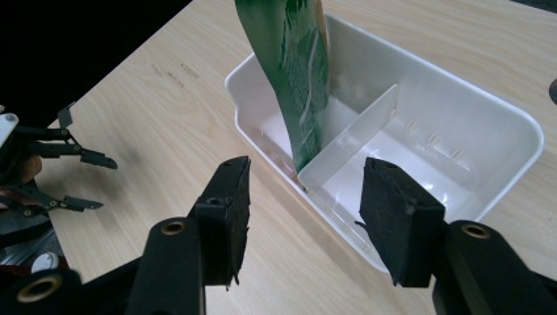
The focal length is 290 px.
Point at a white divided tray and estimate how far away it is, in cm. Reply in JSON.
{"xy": [413, 118], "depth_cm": 28.3}
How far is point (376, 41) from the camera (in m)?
0.251
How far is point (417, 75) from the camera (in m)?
0.240
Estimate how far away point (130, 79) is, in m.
0.476
